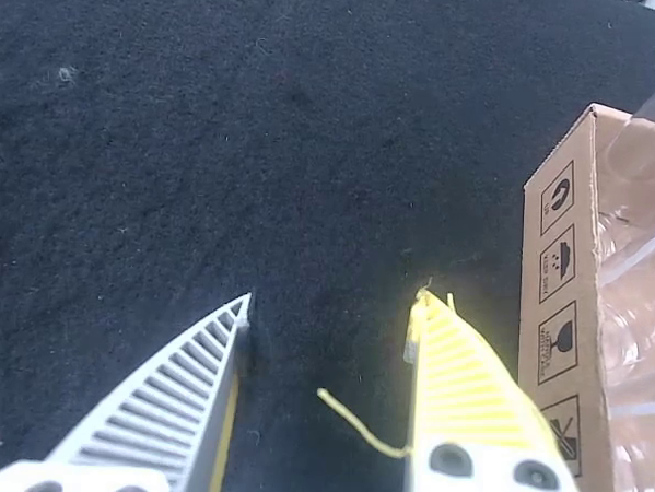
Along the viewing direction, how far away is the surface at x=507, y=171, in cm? approx. 21.4 cm
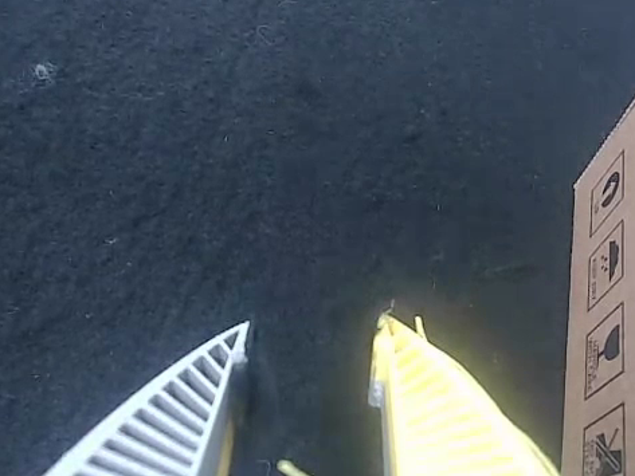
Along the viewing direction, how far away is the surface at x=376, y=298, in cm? approx. 18.7 cm
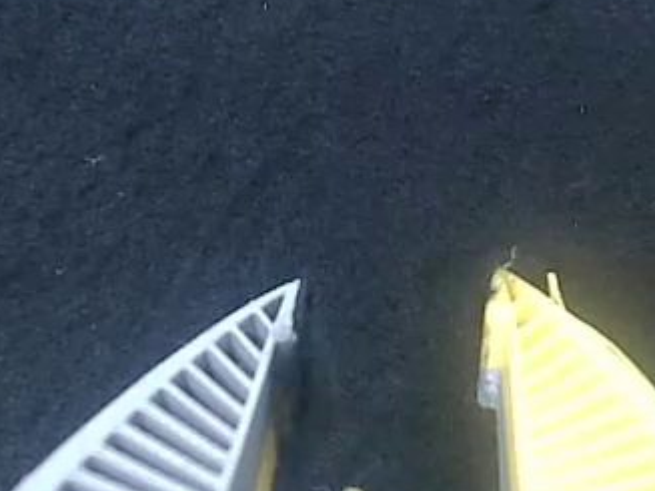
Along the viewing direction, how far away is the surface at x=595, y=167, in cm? approx. 19.6 cm
